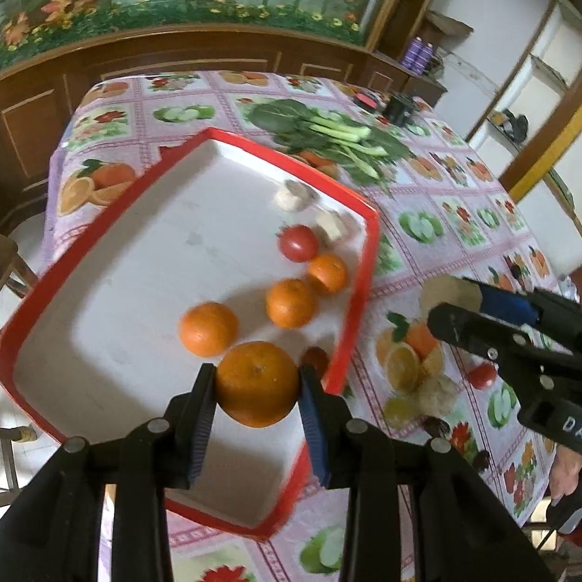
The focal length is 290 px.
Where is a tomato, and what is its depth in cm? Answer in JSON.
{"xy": [297, 240], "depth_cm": 21.5}
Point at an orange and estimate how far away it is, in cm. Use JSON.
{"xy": [256, 385], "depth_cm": 10.2}
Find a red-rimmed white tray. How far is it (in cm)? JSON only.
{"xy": [91, 355], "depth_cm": 16.4}
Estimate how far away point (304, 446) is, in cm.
15.8
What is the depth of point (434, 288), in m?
0.124
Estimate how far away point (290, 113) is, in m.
0.333
